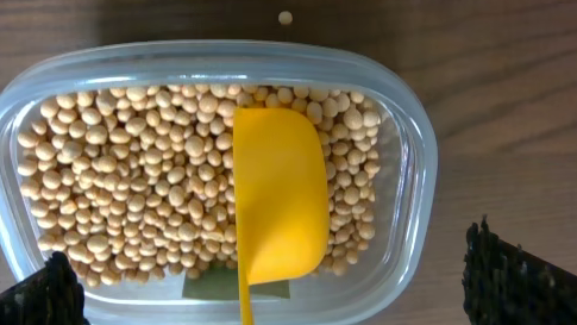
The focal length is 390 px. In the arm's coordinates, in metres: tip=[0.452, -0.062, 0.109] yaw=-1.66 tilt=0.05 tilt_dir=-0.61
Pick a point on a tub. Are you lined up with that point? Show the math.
Tub: pixel (0, 131)
Spot straight below the gripper: (255, 200)
Gap right in the picture ≈ -0.085 m
Gap up in the picture ≈ 0.021 m
Picture right, in the arm's axes = (cos(yaw), sin(yaw)) = (cos(-1.66), sin(-1.66)) = (-0.089, -0.996)
Picture up, in the arm's axes = (-sin(yaw), cos(yaw)) = (0.996, -0.089)
Move = gap right × picture right + gap up × picture up = -0.085 × (-0.089, -0.996) + 0.021 × (0.996, -0.089) = (0.028, 0.083) m
Target = tip + move = (0.452, -0.062) + (0.028, 0.083) = (0.480, 0.021) m
Distance to move = √(0.028² + 0.083²) = 0.088 m
Lined up (within 0.02 m)? 0.088 ≥ 0.02, so no
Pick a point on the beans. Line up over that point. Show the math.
Beans: pixel (144, 189)
Spot straight below the gripper: (255, 200)
Gap right in the picture ≈ -0.044 m
Gap up in the picture ≈ -0.010 m (measured parallel to the ground, though from here the point appears above the landing spot)
Picture right, in the arm's axes = (cos(yaw), sin(yaw)) = (cos(-1.66), sin(-1.66)) = (-0.089, -0.996)
Picture up, in the arm's axes = (-sin(yaw), cos(yaw)) = (0.996, -0.089)
Move = gap right × picture right + gap up × picture up = -0.044 × (-0.089, -0.996) + (-0.010) × (0.996, -0.089) = (-0.006, 0.045) m
Target = tip + move = (0.452, -0.062) + (-0.006, 0.045) = (0.446, -0.017) m
Distance to move = √((-0.006)² + 0.045²) = 0.045 m
Lined up to begin with (within 0.02 m)? 0.045 ≥ 0.02, so no
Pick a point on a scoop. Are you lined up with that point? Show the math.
Scoop: pixel (280, 185)
Spot straight below the gripper: (255, 200)
Gap right in the picture ≈ 0.009 m
Gap up in the picture ≈ 0.003 m
Picture right, in the arm's axes = (cos(yaw), sin(yaw)) = (cos(-1.66), sin(-1.66)) = (-0.089, -0.996)
Picture up, in the arm's axes = (-sin(yaw), cos(yaw)) = (0.996, -0.089)
Move = gap right × picture right + gap up × picture up = 0.009 × (-0.089, -0.996) + 0.003 × (0.996, -0.089) = (0.002, -0.009) m
Target = tip + move = (0.452, -0.062) + (0.002, -0.009) = (0.454, -0.071) m
Distance to move = √(0.002² + (-0.009)²) = 0.009 m
Lined up (within 0.02 m)? 0.009 < 0.02, so yes
